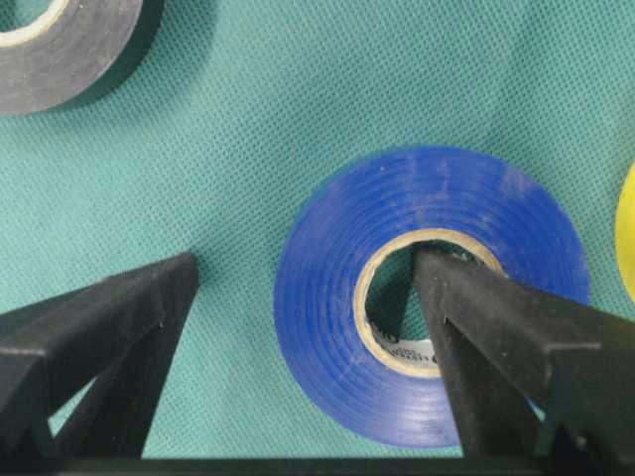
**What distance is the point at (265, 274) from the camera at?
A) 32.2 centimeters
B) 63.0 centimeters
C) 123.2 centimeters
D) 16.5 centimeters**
D

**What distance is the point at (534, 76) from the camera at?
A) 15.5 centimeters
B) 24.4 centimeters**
A

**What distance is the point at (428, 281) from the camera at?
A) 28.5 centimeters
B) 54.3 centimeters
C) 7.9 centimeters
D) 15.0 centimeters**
D

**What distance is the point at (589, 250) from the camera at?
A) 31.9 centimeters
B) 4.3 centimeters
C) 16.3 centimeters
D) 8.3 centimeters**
C

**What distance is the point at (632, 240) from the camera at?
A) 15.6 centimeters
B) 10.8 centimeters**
A

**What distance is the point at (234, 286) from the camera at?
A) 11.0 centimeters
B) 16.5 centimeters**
B

